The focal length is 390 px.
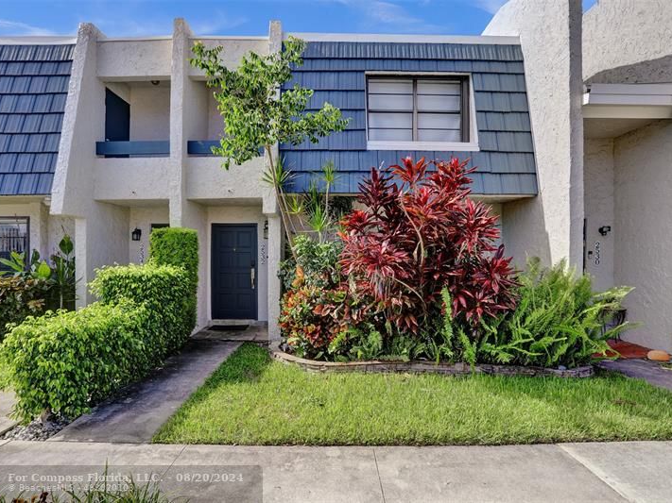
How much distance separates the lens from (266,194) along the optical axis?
7554 mm

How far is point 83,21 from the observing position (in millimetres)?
8109

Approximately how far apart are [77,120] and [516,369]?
9.23m

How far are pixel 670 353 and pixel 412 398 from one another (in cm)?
560

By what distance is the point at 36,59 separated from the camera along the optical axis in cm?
836

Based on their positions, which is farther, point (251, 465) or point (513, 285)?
point (513, 285)

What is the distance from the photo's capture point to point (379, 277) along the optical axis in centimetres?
550

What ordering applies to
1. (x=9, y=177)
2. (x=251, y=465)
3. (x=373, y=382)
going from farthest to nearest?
(x=9, y=177), (x=373, y=382), (x=251, y=465)

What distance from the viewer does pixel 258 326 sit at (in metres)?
9.18

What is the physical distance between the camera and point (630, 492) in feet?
10.1

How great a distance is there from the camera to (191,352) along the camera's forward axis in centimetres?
705

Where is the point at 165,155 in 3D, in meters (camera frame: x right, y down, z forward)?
(-3.73, -2.11, 8.45)

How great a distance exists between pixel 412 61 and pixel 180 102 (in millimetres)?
4926

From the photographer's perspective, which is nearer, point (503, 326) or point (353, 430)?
point (353, 430)

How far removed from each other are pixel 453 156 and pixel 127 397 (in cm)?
691

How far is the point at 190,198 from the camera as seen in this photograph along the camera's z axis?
818 cm

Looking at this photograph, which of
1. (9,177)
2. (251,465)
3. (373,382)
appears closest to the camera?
(251,465)

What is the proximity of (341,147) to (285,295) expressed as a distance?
3204 millimetres

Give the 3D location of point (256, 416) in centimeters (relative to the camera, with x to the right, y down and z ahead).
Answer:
(-86, 180, 420)

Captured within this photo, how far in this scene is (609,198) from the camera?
27.9 feet

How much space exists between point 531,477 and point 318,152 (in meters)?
6.37

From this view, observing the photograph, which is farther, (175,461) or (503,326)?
(503,326)

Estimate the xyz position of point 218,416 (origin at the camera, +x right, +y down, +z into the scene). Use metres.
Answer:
(-1.28, 1.81, 4.22)
